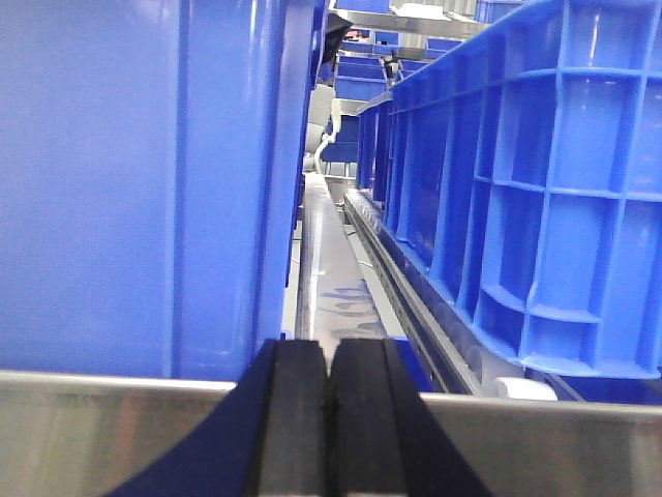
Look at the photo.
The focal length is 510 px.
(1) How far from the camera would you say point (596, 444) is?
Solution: Roughly 196 millimeters.
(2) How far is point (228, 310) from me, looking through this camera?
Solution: Roughly 209 millimeters.
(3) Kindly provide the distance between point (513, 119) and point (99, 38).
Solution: ~185 millimeters
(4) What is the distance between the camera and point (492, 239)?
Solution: The camera is 260 millimeters from point (492, 239).
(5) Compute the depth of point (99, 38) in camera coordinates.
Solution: It's about 181 millimeters away.
